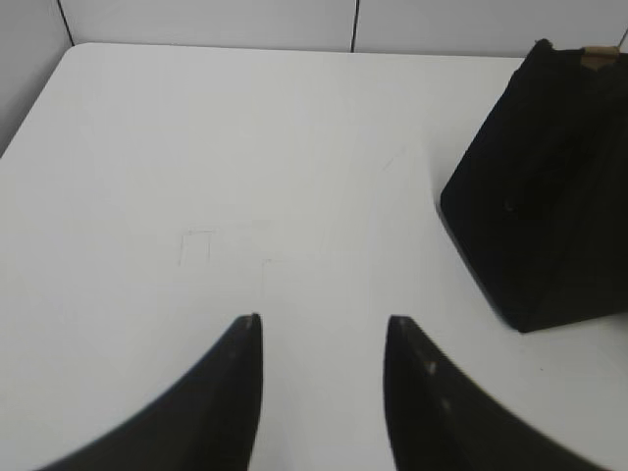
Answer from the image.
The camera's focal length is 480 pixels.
Prompt: What's the range from the camera to the black bag seen at (546, 186) in m? Leave out the unit.
Response: 0.368

Prompt: Does the surface at (546, 431) sit beyond the 0.2m mark from the camera? True or false?
Response: true

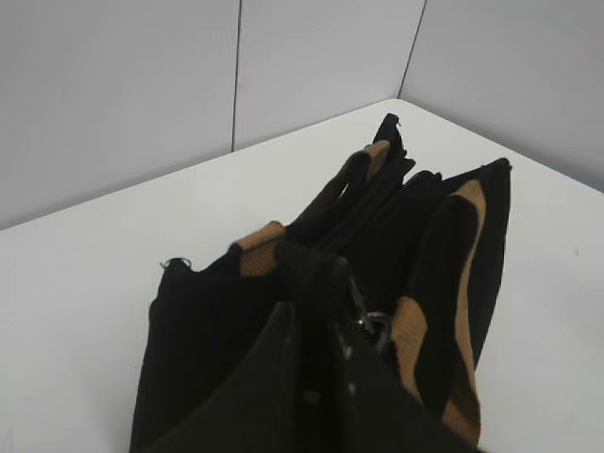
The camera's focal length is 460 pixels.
Prompt: What's the range from the camera to the surface at (83, 257) in m? Leave out the unit.
Response: 0.449

Prompt: Does the surface at (198, 112) sit beyond the 1m mark from the camera? True or false?
Response: false

